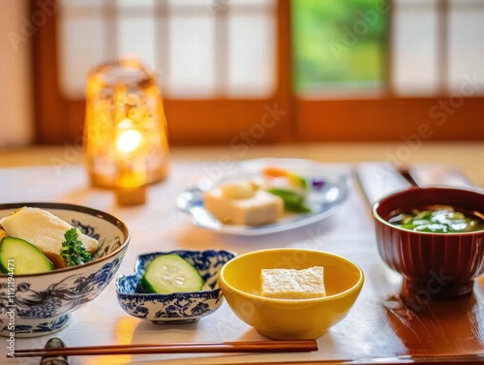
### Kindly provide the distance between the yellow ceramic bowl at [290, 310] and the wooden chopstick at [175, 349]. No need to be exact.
9 cm

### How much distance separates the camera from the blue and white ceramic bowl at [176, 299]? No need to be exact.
88 cm

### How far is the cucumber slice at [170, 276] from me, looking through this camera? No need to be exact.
93 cm

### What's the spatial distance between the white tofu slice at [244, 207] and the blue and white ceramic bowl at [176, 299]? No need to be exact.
27 cm

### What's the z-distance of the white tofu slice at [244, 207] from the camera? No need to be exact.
114 cm

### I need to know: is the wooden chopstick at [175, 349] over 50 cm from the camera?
yes

